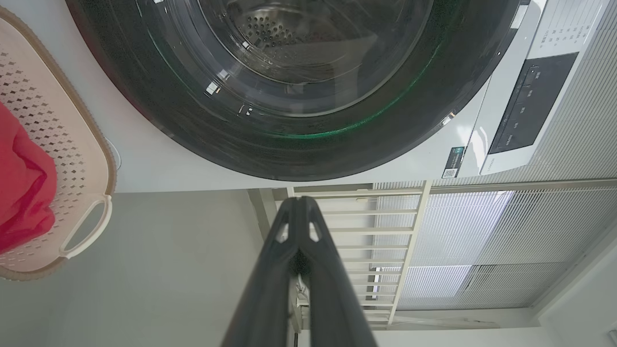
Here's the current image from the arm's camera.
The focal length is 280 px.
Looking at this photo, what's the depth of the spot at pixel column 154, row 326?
711 millimetres

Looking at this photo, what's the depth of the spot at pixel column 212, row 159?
392 millimetres

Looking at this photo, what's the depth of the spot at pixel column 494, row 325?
2627 millimetres

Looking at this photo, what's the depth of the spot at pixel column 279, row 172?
404 millimetres

